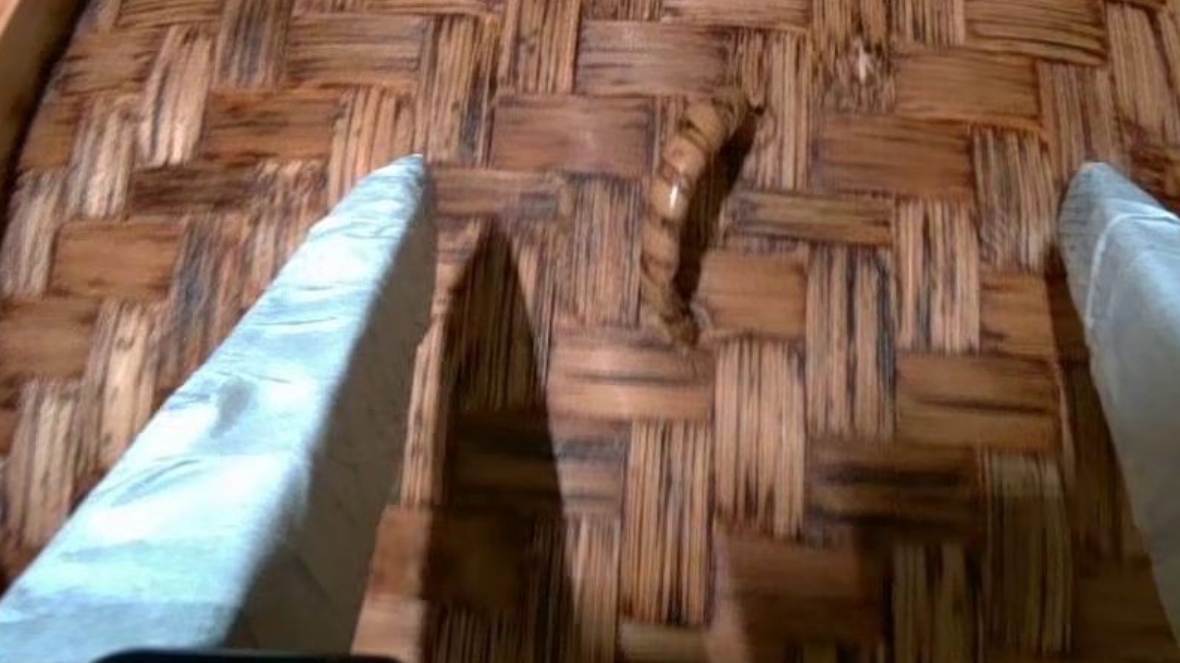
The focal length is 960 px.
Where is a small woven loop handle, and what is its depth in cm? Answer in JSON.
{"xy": [717, 118], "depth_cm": 15.2}
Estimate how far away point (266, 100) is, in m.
0.17
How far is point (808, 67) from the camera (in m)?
0.16
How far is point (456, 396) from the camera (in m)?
0.15
